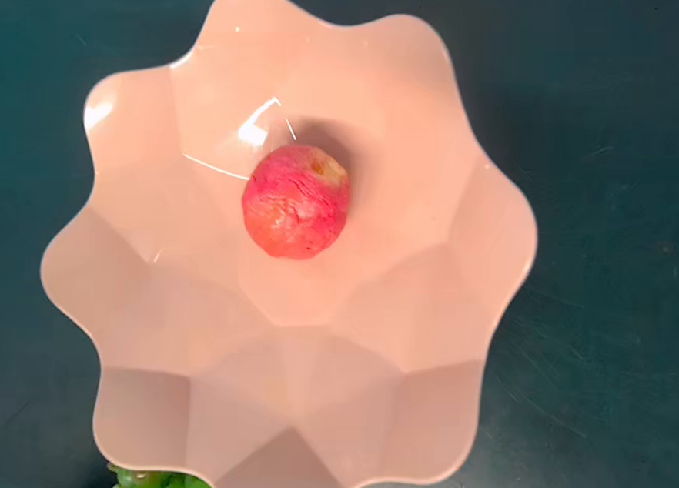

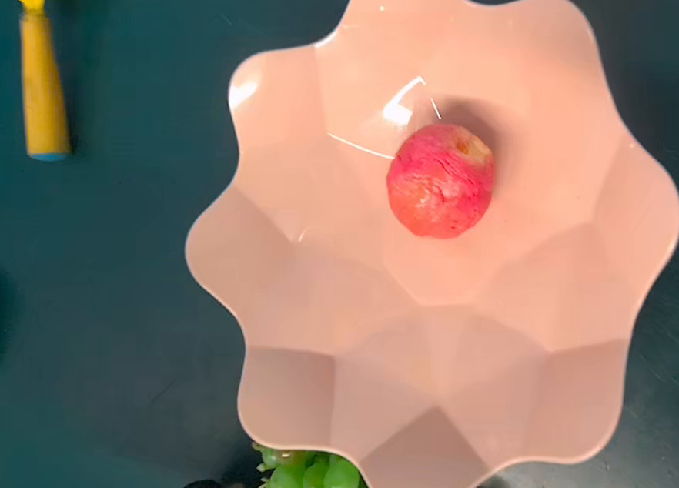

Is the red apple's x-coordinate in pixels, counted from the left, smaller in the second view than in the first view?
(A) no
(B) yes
A
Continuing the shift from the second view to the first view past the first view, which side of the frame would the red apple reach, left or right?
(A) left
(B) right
A
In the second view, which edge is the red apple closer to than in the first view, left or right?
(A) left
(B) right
B
